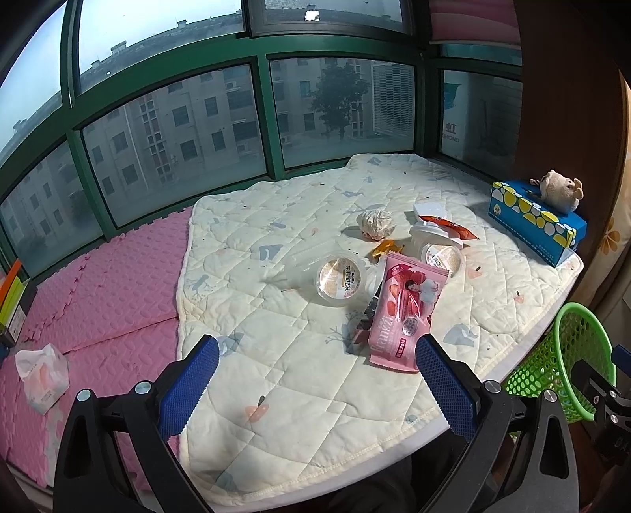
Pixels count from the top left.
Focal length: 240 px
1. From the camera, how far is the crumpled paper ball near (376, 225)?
398mm
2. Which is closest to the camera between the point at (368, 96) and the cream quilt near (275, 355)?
The cream quilt near (275, 355)
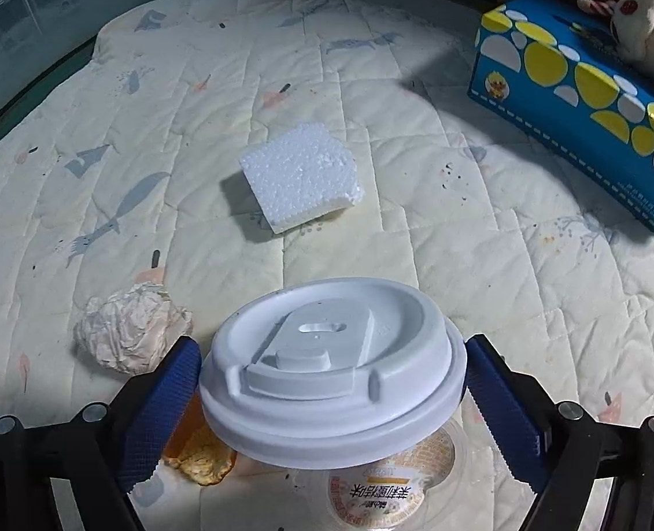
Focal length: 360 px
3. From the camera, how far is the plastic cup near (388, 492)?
131mm
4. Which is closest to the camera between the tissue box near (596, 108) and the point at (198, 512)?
The point at (198, 512)
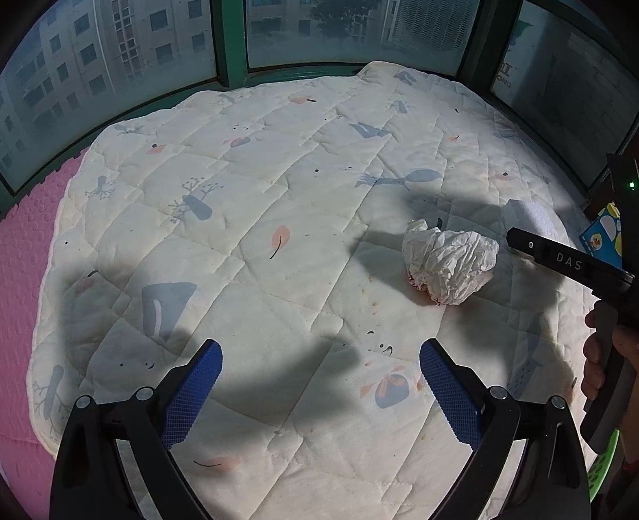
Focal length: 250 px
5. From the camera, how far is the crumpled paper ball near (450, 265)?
129mm
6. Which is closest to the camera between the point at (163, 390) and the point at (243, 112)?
The point at (163, 390)
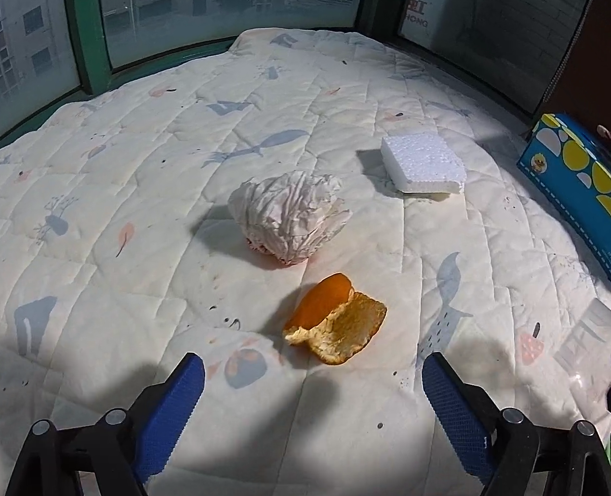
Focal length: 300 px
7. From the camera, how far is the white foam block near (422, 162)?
221mm
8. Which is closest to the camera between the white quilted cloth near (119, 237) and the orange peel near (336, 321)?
The orange peel
